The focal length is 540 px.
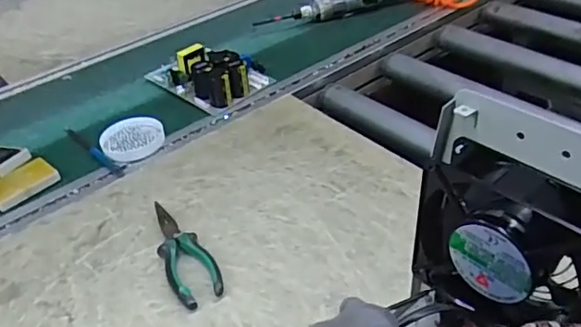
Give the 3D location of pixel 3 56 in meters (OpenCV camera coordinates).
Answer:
(-0.528, -0.196, 0.994)

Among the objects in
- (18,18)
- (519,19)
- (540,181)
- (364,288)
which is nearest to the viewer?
(540,181)

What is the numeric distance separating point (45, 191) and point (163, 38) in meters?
0.424

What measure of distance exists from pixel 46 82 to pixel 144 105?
198 mm

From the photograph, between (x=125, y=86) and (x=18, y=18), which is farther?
(x=18, y=18)

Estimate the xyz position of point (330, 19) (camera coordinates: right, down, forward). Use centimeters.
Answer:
(7.6, -27.2, 102.5)

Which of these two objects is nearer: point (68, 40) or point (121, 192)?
point (121, 192)

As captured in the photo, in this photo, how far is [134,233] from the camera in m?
0.625

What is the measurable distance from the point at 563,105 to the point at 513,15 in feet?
0.909

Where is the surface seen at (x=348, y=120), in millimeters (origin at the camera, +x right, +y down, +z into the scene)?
(93, -69, 872)

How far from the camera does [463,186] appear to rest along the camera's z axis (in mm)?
386

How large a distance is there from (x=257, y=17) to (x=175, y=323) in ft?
2.194

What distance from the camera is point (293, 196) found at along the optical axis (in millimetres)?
658

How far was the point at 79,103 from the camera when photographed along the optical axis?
0.870 metres

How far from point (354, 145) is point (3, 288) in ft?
1.468

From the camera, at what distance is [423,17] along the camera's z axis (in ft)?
3.329

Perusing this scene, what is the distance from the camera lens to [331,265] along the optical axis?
1.886 feet

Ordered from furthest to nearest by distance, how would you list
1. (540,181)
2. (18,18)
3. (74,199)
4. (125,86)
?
(18,18) > (125,86) > (74,199) > (540,181)

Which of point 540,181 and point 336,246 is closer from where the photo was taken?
point 540,181

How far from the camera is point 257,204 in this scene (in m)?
0.652

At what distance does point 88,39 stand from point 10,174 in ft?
1.458

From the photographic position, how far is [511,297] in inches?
14.51

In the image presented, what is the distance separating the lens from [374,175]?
26.69 inches
